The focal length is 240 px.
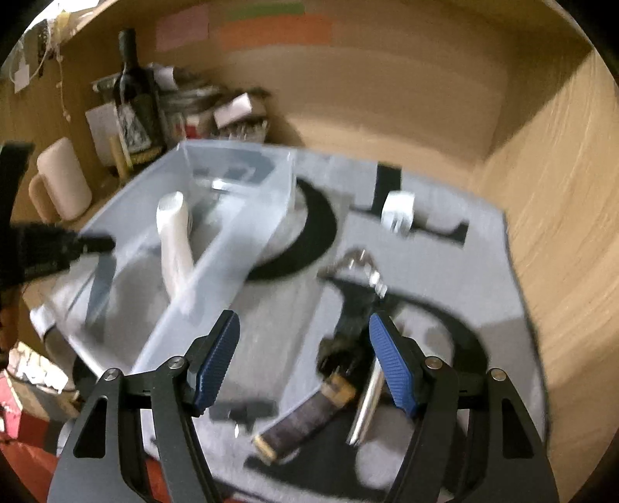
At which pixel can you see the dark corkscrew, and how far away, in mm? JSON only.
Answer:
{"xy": [352, 310], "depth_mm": 206}

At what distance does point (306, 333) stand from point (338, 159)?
0.301 m

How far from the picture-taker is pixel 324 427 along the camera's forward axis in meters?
0.138

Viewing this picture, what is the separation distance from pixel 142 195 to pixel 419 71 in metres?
0.450

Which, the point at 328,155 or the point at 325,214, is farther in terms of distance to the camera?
the point at 328,155

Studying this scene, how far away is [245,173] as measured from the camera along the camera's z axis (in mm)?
276

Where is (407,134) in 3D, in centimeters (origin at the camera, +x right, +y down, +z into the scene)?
(19.0, -22.4, 36.6)

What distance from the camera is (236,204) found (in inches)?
11.66

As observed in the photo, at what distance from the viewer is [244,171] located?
10.79 inches

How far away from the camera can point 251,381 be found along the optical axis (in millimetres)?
161

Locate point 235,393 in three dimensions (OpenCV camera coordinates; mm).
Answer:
(-51, 102, 153)

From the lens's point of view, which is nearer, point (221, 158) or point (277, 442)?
point (277, 442)

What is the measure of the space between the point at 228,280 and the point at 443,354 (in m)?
0.197

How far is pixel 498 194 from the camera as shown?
28.8cm

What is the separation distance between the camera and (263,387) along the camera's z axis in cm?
15.8

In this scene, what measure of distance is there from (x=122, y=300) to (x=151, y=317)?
4.7 cm

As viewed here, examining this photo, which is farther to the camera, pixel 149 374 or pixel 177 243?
pixel 177 243

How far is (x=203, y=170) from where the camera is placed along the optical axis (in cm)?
29.0
